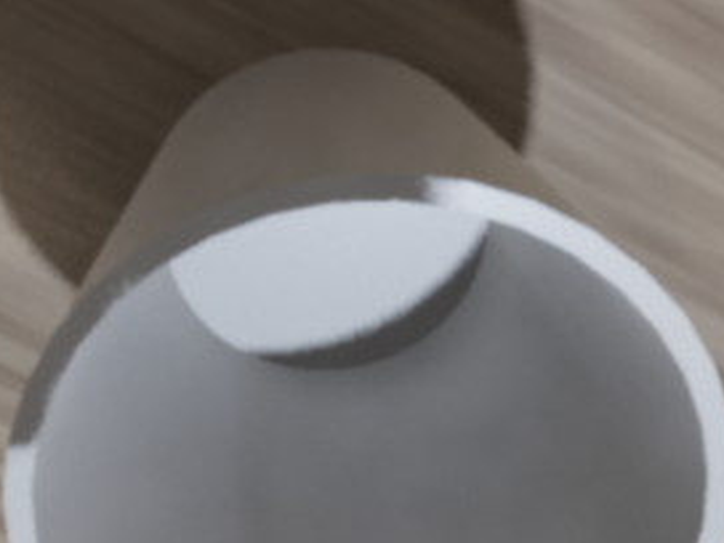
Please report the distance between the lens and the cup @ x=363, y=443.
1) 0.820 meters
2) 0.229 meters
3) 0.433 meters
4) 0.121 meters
2
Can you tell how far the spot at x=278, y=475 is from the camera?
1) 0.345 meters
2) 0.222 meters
2
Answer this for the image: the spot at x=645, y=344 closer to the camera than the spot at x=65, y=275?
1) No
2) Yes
2
